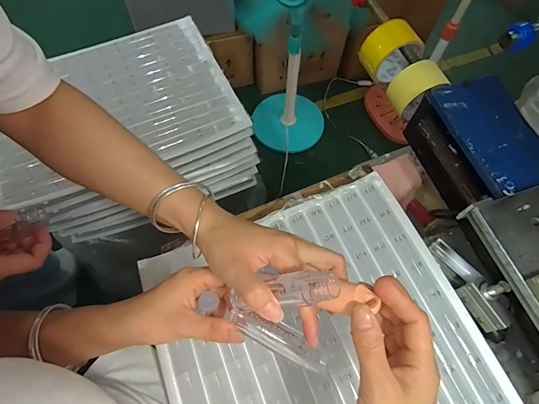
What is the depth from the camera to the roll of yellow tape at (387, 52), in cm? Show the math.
Edge pixels: (364, 69), (413, 30)
True size across the line of sight ≈ 10.5 cm
Size in pixels = √((413 − 364)² + (69 − 30)²) = 63 px
Focal length ≈ 340 px
Depth = focal length × true size ÷ size in pixels = 340 × 10.5 ÷ 63 = 56.7 cm
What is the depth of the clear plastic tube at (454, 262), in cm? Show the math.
Edge pixels: (431, 242), (480, 285)
True size across the line of sight ≈ 8.1 cm
Size in pixels = √((480 − 431)² + (285 − 242)²) = 65 px
Depth = focal length × true size ÷ size in pixels = 340 × 8.1 ÷ 65 = 42.4 cm
